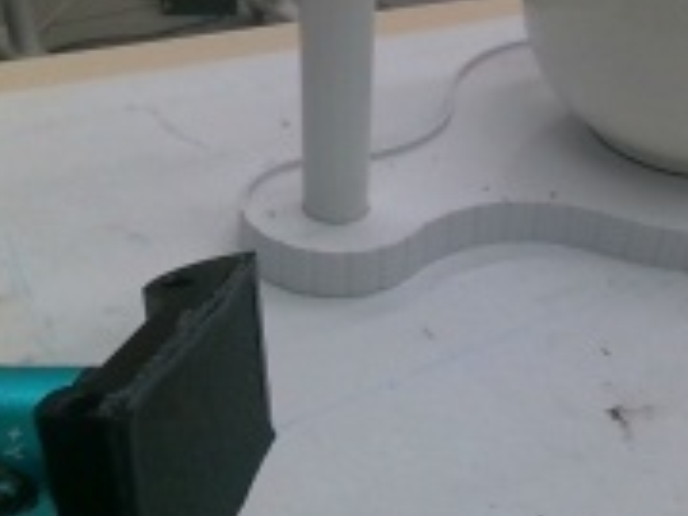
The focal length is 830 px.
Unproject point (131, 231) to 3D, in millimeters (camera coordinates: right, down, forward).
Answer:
(-65, -8, 274)

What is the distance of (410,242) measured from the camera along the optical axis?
253mm

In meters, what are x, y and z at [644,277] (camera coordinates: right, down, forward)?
(0.098, 0.006, 0.259)

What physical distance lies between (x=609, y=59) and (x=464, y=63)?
11.9cm

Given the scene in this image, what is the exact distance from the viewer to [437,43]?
38.5cm

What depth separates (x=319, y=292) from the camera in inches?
9.76

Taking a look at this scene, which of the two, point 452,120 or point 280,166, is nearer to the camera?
point 280,166

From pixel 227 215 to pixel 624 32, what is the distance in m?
0.139

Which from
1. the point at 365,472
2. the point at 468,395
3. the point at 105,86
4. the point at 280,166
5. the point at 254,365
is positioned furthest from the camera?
the point at 105,86

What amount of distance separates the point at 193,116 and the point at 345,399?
0.163 metres

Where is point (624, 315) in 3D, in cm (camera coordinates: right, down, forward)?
(8.6, 1.7, 24.4)

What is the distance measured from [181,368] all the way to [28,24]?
179.4cm

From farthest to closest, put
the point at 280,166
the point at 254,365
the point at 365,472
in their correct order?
the point at 280,166 → the point at 365,472 → the point at 254,365

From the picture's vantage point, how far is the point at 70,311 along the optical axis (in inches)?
9.51

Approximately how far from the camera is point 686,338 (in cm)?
23.5

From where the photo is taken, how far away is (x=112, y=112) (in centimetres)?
33.8

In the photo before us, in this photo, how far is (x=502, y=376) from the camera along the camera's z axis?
222 mm

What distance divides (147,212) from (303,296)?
6.7 centimetres

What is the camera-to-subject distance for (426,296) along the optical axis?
24.9 cm

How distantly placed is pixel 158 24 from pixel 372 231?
1.947 meters

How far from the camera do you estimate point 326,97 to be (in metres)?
0.235

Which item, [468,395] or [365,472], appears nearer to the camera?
[365,472]
